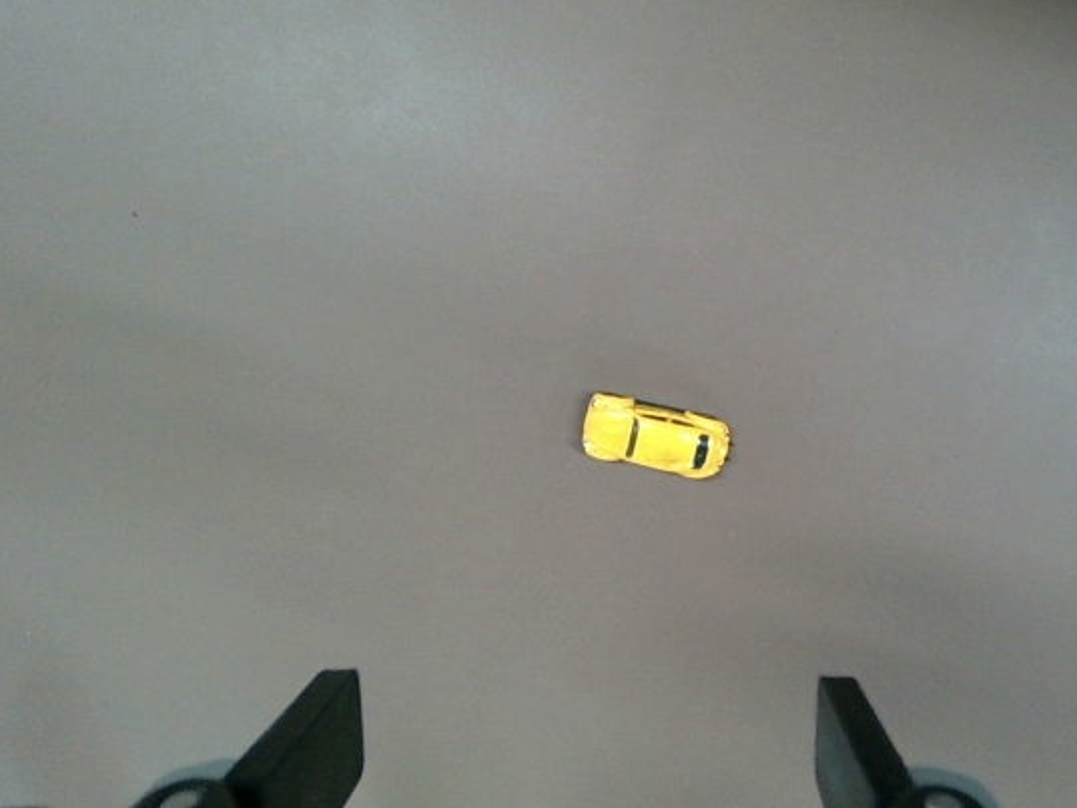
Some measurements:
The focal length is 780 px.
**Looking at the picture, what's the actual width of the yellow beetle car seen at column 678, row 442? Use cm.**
Approximately 4.5 centimetres

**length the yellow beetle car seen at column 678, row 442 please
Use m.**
Approximately 0.107 metres

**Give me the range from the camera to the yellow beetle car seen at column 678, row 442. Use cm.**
Approximately 55.1 centimetres

